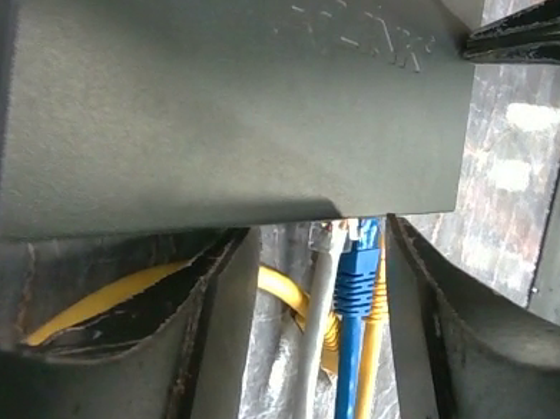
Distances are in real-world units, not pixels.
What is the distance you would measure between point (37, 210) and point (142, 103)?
0.080 feet

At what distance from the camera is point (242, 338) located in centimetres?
13.6

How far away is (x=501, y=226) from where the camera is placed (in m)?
0.316

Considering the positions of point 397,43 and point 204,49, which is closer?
point 204,49

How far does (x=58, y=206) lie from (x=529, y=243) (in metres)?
0.335

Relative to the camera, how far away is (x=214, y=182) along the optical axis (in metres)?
0.114

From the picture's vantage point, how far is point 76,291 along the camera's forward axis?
12.4 cm

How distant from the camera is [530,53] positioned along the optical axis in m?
0.156

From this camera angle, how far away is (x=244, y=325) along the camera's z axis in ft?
0.454

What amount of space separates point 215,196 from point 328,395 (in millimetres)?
120

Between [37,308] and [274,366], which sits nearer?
[37,308]

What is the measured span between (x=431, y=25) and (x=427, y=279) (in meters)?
0.099

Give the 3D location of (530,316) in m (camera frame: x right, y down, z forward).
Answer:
(0.038, 0.016, 0.084)

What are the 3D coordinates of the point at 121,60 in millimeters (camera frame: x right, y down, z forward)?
(-26, -25, 93)

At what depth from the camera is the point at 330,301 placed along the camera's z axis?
0.169 metres

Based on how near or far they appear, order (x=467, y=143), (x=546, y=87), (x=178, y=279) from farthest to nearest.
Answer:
(x=546, y=87) > (x=467, y=143) > (x=178, y=279)

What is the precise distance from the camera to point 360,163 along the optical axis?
0.150 m

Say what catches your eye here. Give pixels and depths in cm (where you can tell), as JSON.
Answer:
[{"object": "yellow cable", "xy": [100, 301]}, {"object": "blue plug", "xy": [354, 272], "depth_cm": 17.3}, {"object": "grey cable", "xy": [312, 358]}]
